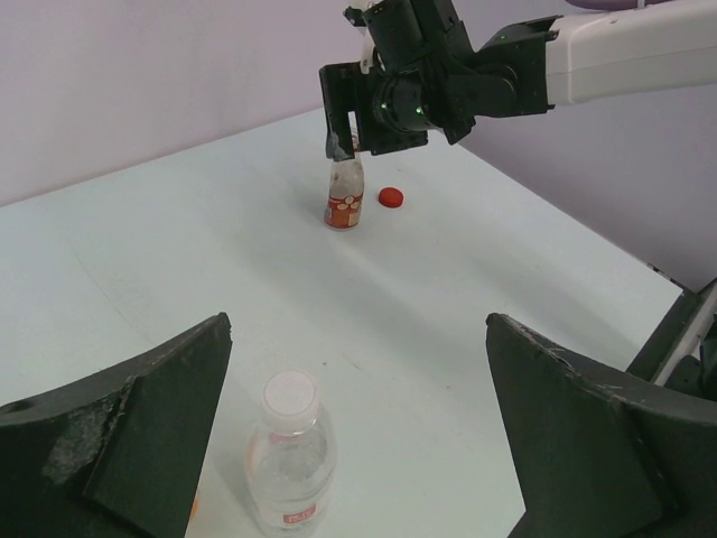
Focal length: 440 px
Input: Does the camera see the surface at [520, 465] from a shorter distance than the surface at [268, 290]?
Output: Yes.
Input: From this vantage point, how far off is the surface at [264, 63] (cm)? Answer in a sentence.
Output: The camera is 73.7 centimeters from the surface at [264, 63].
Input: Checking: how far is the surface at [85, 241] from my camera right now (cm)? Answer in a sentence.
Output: I'd estimate 56.2 centimeters.
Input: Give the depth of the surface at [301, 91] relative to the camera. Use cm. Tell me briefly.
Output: About 83.2 centimeters from the camera.
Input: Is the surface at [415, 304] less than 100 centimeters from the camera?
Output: Yes.
